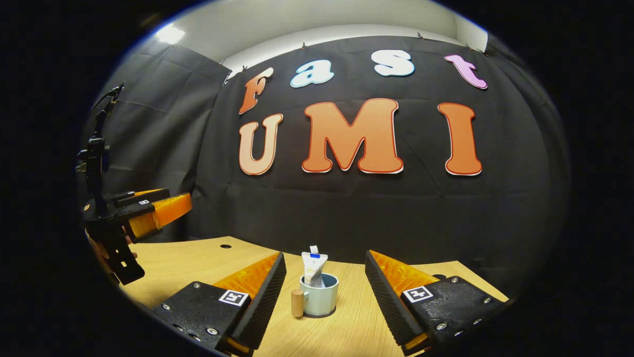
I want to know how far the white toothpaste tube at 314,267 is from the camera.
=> 24.6 cm
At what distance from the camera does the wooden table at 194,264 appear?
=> 37.2 cm
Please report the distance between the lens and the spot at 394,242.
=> 48.5 cm
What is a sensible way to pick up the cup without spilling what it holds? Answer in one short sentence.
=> Grip it gently by its sides or handle and keep it upright as you lift.
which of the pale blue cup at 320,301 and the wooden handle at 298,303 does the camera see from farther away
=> The pale blue cup
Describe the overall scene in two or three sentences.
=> A fisheye view shows a wooden table in front of a black cloth backdrop decorated with colourful cut-out letters. Black gripper parts with orange fingers reach in from the lower edge, and another arm with an orange-tipped gripper is at the left. Some small objects are on the table between the nearer fingers.
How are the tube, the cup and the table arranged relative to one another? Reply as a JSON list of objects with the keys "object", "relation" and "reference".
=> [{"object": "tube", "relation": "in", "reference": "cup"}, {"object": "cup", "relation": "on", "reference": "table"}]
